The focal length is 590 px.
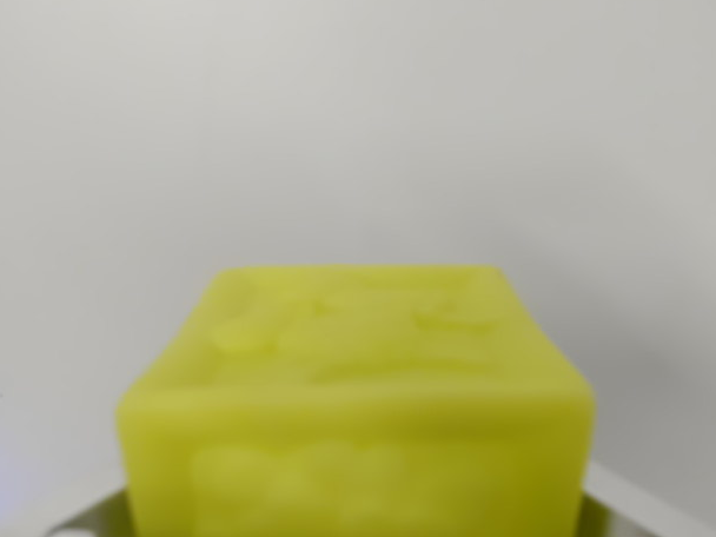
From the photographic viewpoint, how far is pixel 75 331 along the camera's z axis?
313 millimetres

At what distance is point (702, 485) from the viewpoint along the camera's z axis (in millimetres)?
336

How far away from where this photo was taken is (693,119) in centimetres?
28.1

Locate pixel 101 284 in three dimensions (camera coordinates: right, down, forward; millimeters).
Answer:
(-130, 8, 306)

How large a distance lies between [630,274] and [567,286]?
0.032 meters

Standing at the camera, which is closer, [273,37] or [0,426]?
[273,37]

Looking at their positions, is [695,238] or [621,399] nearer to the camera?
[695,238]

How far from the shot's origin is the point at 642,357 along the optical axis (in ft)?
1.033

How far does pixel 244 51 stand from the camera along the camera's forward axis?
27.4 centimetres

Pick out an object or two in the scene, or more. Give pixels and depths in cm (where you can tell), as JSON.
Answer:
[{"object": "backdrop", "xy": [353, 112], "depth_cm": 28.1}, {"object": "cube", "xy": [356, 412]}]

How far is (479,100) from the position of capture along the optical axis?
279 millimetres

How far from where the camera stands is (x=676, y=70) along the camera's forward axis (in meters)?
0.275

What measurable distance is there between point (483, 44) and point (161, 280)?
7.62 inches

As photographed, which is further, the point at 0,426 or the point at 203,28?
the point at 0,426

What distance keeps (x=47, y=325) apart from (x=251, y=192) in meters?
0.129

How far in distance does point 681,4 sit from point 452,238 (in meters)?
0.145

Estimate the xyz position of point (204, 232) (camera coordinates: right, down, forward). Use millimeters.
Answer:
(-77, -18, 298)

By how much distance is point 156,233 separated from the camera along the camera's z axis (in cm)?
29.9
